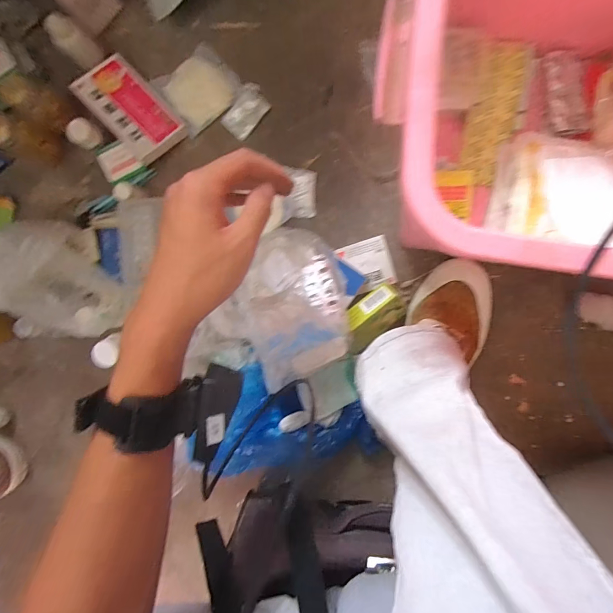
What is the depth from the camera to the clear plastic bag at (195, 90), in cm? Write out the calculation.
Opposite edges: (172, 109), (229, 67)
Physical size across the line of sight ~ 10.0 cm
Size in pixels = sqrt((229 - 172)**2 + (109 - 67)**2) = 71 px
Focal length ~ 350 px
Distance from the camera = focal length * physical size / size in pixels = 350 * 10.0 / 71 = 49.3 cm
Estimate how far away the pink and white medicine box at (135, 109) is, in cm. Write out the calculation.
Opposite edges: (92, 68), (171, 149)
Physical size across the line of sight ~ 16.1 cm
Size in pixels = sqrt((171 - 92)**2 + (149 - 68)**2) = 113 px
Distance from the camera = focal length * physical size / size in pixels = 350 * 16.1 / 113 = 49.9 cm
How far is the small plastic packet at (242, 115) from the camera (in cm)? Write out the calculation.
Opposite edges: (259, 87), (226, 129)
Physical size across the line of sight ~ 7.7 cm
Size in pixels = sqrt((259 - 226)**2 + (129 - 87)**2) = 53 px
Distance from the camera = focal length * physical size / size in pixels = 350 * 7.7 / 53 = 50.8 cm
